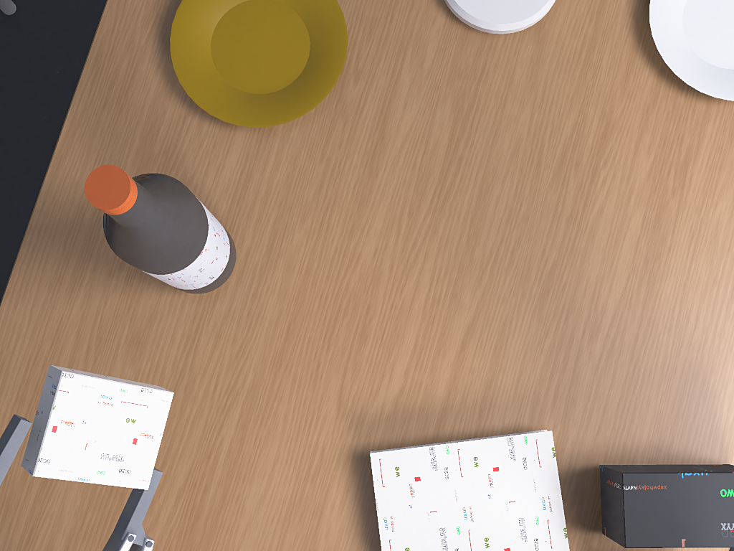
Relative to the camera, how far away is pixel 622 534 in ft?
2.50

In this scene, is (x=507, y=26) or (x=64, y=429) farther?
(x=507, y=26)

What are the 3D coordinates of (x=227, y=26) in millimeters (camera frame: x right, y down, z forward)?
(-143, -254, 889)

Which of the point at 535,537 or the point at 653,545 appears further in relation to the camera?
the point at 535,537

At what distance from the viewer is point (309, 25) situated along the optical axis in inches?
34.94

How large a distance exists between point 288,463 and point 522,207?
0.34 metres

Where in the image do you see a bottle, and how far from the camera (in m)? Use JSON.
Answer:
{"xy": [162, 229], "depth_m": 0.641}

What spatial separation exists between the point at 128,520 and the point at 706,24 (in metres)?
0.72

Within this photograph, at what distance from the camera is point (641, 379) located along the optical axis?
2.780 feet

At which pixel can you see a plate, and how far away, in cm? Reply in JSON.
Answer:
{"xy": [258, 57], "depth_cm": 88.5}

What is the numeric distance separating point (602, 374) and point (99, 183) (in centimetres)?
51.7

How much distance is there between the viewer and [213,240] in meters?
0.74

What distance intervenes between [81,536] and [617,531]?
50.0 cm

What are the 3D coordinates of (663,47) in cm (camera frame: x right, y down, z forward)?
(29.7, -22.8, 87.2)

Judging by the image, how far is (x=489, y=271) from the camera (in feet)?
2.83

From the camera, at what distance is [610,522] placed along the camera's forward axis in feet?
2.62

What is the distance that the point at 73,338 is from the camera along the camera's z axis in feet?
2.80

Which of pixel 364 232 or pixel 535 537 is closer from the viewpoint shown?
pixel 535 537

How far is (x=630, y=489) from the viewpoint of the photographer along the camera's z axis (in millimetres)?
760
